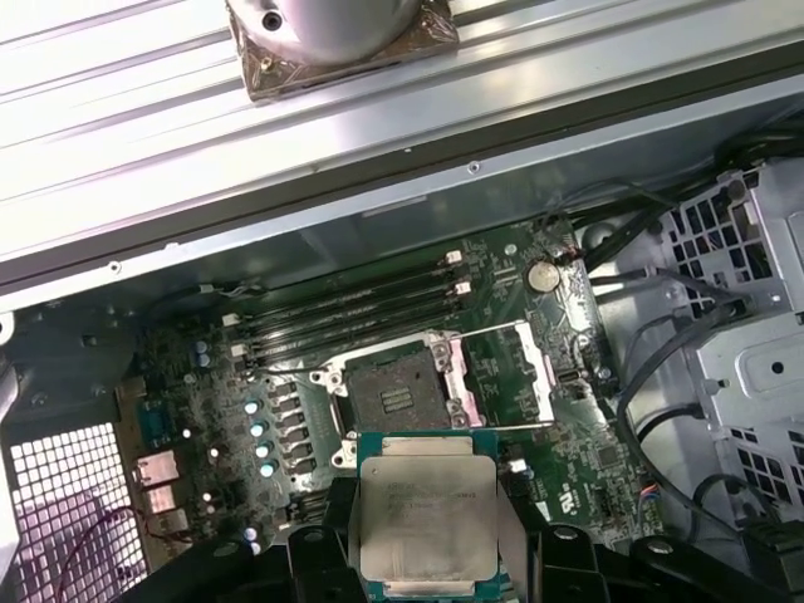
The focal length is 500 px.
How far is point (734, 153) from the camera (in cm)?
27.4
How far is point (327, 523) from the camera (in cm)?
12.7
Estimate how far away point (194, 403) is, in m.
0.327
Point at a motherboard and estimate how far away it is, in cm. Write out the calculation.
Position in the image: (470, 333)
Edges: (142, 488), (616, 375)
Size in the image = sqrt((616 - 142)**2 + (488 - 375)**2) = 487 px
Actual size ~ 30.4 cm
Distance = focal length * actual size / size in the image = 500 * 30.4 / 487 = 31.2 cm
